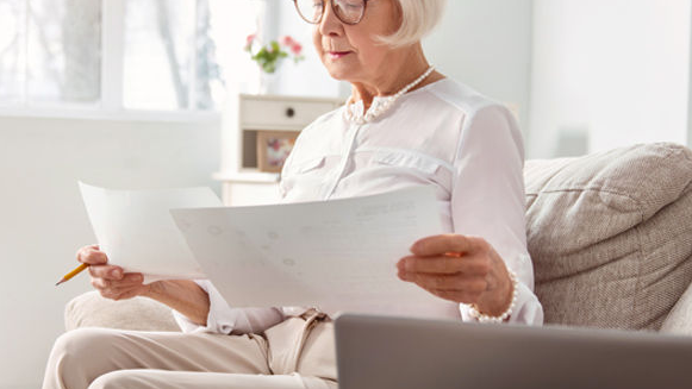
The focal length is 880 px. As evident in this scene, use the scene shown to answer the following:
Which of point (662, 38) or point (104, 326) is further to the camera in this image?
point (662, 38)

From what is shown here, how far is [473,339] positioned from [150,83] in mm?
3292

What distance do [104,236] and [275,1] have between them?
280 centimetres

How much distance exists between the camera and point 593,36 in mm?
3147

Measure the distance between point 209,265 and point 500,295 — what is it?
38cm

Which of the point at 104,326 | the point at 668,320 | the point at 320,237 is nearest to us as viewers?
the point at 320,237

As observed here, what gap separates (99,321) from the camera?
5.60 feet

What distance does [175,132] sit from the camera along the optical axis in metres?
3.73

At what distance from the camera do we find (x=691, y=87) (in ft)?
8.76

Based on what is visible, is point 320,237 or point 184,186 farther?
point 184,186

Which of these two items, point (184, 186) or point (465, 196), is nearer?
point (465, 196)

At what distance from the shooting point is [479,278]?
1.04 m

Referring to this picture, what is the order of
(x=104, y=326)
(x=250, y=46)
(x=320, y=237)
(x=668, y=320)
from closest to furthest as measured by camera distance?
(x=320, y=237) < (x=668, y=320) < (x=104, y=326) < (x=250, y=46)

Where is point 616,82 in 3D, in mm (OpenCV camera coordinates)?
(922, -382, 3004)

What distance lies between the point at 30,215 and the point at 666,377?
3212 mm

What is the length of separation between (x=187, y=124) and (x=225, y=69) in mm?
346

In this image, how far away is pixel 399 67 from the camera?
59.3 inches

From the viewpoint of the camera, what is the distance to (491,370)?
72 centimetres

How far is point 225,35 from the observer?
393 cm

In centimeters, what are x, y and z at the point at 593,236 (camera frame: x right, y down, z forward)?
(38, 6, 137)

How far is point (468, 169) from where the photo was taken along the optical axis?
1.31 meters

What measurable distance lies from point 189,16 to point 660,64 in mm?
2037

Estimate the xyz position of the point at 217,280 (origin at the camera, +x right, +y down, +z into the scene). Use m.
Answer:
(-0.17, 0.12, 1.19)
